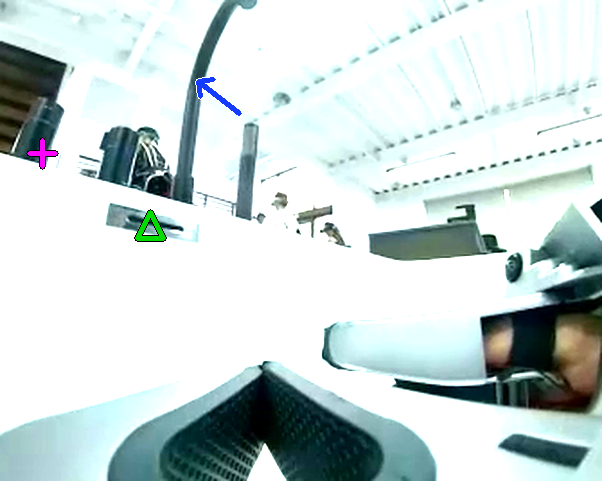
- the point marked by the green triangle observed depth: 10.8 inches
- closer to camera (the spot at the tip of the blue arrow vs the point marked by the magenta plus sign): The point marked by the magenta plus sign
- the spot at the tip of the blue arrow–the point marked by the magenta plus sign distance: 10.1 inches
